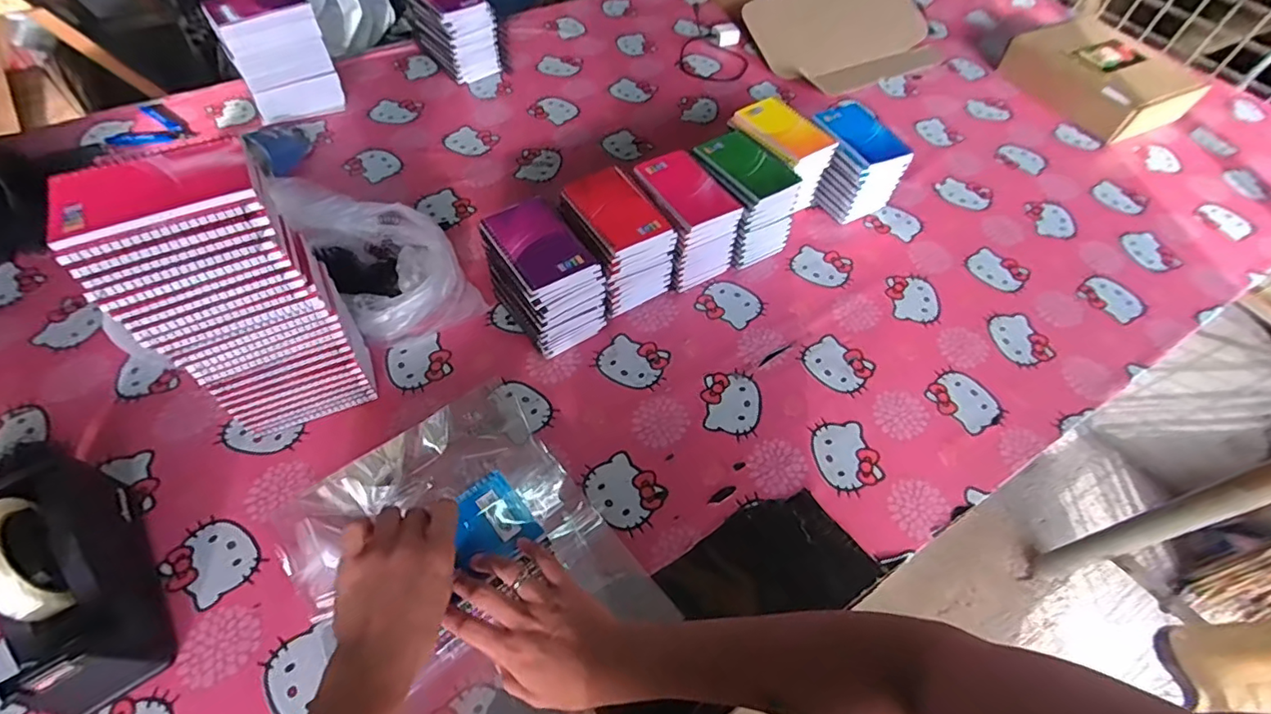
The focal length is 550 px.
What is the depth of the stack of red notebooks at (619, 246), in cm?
71.4
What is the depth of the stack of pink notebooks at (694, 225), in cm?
74.8
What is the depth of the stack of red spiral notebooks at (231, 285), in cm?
53.3
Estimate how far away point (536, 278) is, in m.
0.623
